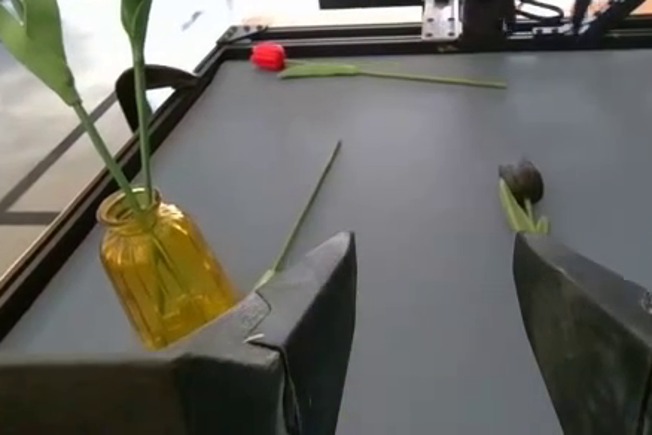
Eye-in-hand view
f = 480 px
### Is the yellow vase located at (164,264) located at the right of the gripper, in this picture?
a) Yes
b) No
b

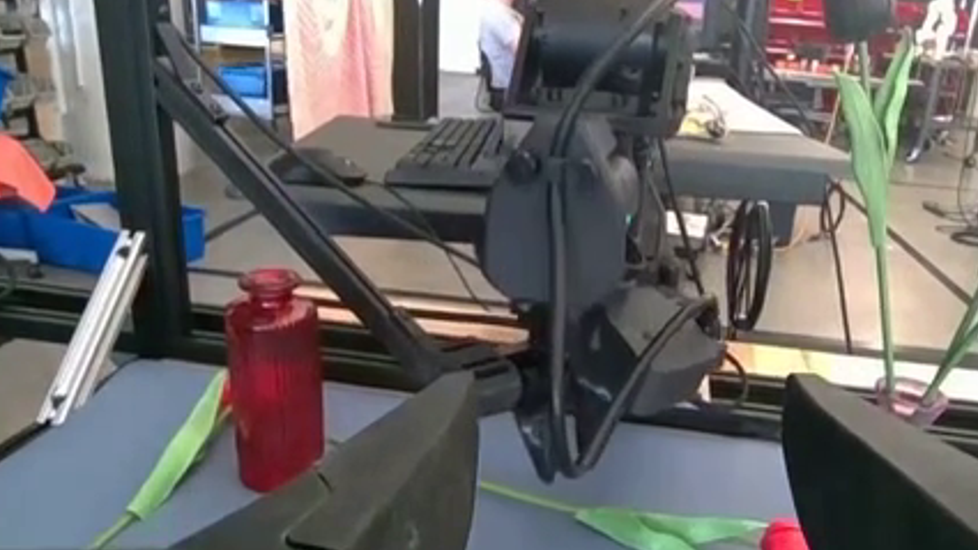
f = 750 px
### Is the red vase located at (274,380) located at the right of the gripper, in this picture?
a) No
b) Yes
a

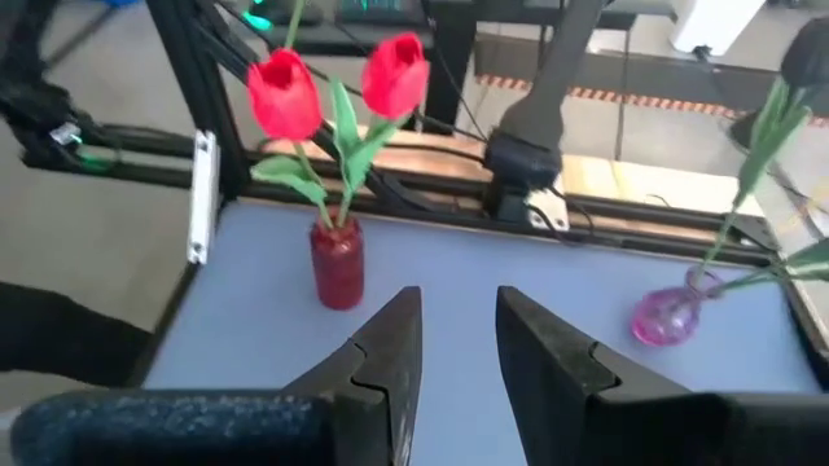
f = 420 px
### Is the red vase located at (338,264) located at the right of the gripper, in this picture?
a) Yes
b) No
b

